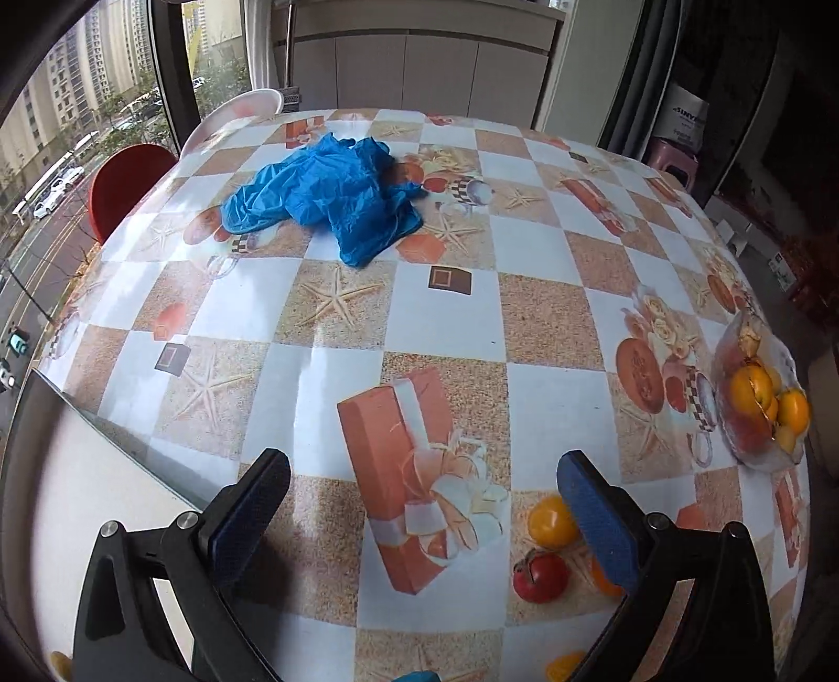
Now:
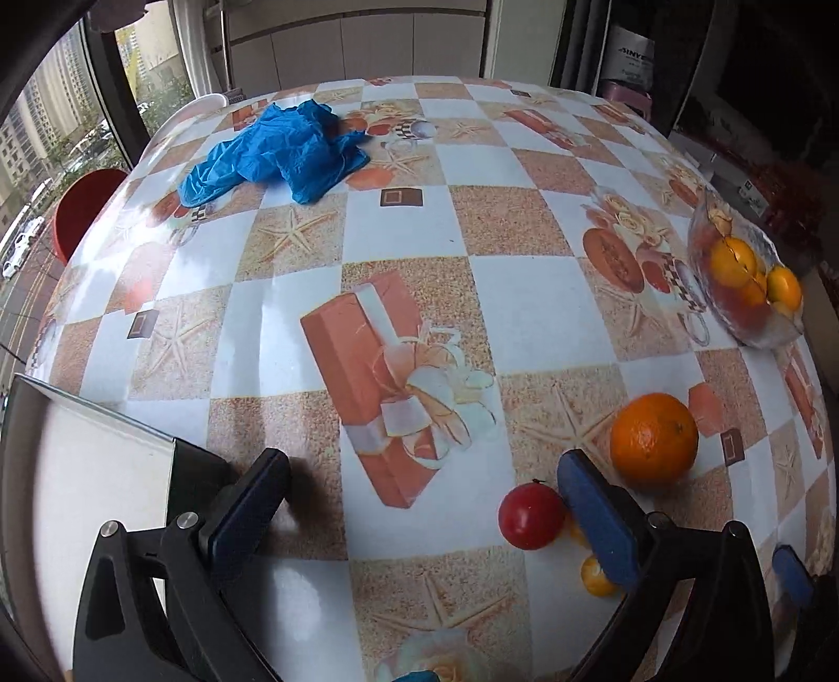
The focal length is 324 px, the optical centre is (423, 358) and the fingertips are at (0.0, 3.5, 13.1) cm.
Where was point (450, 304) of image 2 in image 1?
[482, 414]
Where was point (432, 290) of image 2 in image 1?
[468, 396]
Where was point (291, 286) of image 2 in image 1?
[330, 362]
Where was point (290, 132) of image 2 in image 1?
[346, 180]
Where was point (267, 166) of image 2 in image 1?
[317, 213]
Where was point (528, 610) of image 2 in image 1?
[496, 680]
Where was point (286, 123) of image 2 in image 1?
[342, 165]
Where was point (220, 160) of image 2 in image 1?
[268, 188]
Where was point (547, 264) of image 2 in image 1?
[579, 379]
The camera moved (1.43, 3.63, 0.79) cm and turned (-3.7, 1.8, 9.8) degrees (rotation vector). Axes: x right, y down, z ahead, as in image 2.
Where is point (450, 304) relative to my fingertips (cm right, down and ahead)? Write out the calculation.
Same point in image 1: (482, 414)
Lens distortion: small
With the camera's turn undone = (482, 414) rotated by (3.7, -1.8, -9.8) degrees = (478, 383)
Parallax in y = 383 - 304 = 79 px
Pixels from centre = 383 - 358 = 25 px
Depth = (focal length * move down - pixels from centre * move ahead) / parallax = (324 * 3.63 - 25 * 0.79) / 79 = (1176.12 - 19.75) / 79 = 1156.37 / 79 = 14.6 cm
Right of the camera = (x - centre x) * depth / focal length = (450 - 423) * 14.6 / 324 = 1.2 cm
Down from the camera = (y - centre y) * depth / focal length = (304 - 358) * 14.6 / 324 = -2.4 cm
From the fingertips = (right, down, depth) - fingertips = (1.2, -2.4, 14.6) - (0.0, 3.5, 13.1) = (1.2, -5.9, 1.5) cm
Would the fingertips close on that exact spot? no
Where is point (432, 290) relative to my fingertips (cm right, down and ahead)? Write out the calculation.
Same point in image 1: (468, 396)
Lens distortion: small
With the camera's turn undone = (468, 396) rotated by (3.7, -1.8, -9.8) degrees = (462, 368)
Parallax in y = 368 - 290 = 78 px
Pixels from centre = 368 - 358 = 10 px
Depth = (focal length * move down - pixels from centre * move ahead) / parallax = (324 * 3.63 - 10 * 0.79) / 78 = (1176.12 - 7.9) / 78 = 1168.22 / 78 = 15.0 cm
Right of the camera = (x - centre x) * depth / focal length = (432 - 423) * 15.0 / 324 = 0.4 cm
Down from the camera = (y - centre y) * depth / focal length = (290 - 358) * 15.0 / 324 = -3.1 cm
From the fingertips = (right, down, depth) - fingertips = (0.4, -3.1, 15.0) - (0.0, 3.5, 13.1) = (0.4, -6.6, 1.9) cm
Would the fingertips close on that exact spot? no
